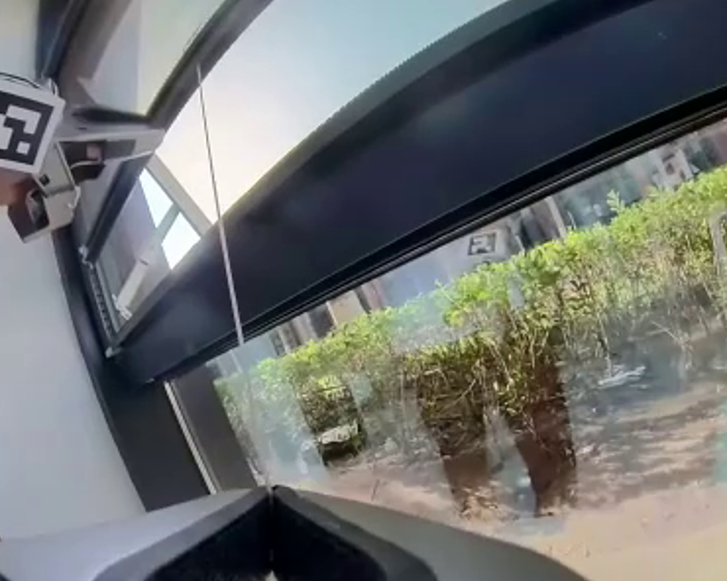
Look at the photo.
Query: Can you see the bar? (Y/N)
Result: Y.
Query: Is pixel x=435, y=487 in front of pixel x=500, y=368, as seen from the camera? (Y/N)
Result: Y.
